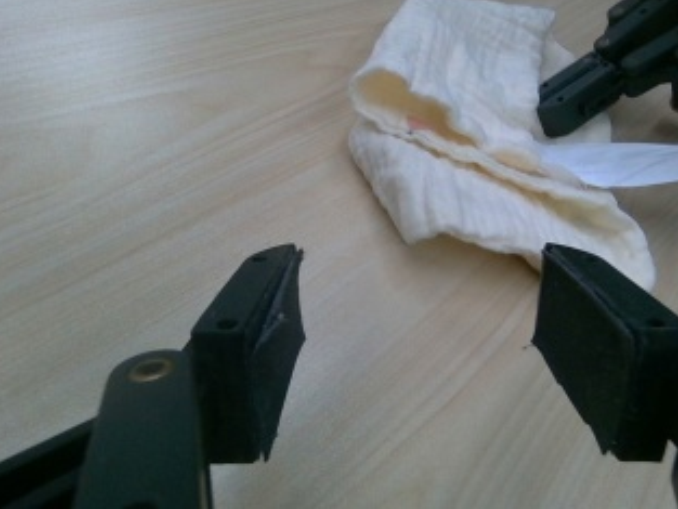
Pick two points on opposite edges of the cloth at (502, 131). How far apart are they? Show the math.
Real size ≈ 14.8 cm
Endpoints: (355, 105), (651, 158)
Size in the image = √((651 - 355)² + (158 - 105)²) = 301 px
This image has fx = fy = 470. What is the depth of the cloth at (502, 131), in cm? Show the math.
Depth = focal length × real size / size in the image = 470 × 14.8 / 301 = 23.1 cm
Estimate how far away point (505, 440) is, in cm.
16.0
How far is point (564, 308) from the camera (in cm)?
9.0
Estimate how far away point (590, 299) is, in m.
0.08
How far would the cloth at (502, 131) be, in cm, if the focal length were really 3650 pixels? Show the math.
Depth = focal length × real size / size in the image = 3650 × 14.8 / 301 = 179.5 cm
